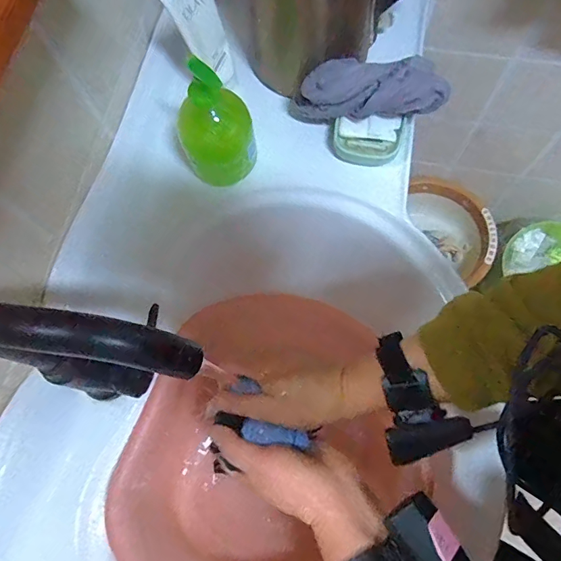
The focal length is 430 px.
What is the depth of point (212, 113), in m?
0.440
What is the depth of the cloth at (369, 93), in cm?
50.1
